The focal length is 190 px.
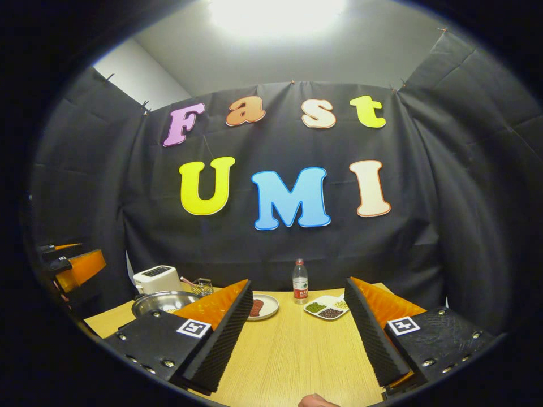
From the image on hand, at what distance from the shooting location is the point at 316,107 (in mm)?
890

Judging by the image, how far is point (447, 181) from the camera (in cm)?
52.7

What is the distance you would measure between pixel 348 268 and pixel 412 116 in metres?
1.049

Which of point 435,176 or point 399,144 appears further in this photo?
point 399,144

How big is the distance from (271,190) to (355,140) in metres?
0.521

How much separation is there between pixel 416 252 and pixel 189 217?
116.5 centimetres

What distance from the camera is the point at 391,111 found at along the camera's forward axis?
2.552 feet

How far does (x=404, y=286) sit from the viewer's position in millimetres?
628

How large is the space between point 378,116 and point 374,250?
845mm

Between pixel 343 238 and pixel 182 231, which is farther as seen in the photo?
pixel 182 231

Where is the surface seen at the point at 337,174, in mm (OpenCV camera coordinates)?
(312, -159, 809)

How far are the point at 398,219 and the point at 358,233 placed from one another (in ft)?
0.720

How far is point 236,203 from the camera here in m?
0.886

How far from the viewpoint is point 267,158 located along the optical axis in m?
0.891

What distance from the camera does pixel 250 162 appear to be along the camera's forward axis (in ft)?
2.965

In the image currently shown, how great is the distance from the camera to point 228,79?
1751mm

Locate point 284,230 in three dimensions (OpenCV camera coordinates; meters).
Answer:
(0.060, 0.143, 0.826)

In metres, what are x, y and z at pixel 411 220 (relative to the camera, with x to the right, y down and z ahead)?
(0.664, 0.088, 0.676)

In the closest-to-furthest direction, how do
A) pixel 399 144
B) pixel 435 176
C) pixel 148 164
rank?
pixel 435 176, pixel 399 144, pixel 148 164

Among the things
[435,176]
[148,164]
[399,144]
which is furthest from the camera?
[148,164]

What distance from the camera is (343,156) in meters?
0.814

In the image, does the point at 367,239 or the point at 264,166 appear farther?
the point at 264,166

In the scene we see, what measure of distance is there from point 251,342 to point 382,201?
33.26 inches
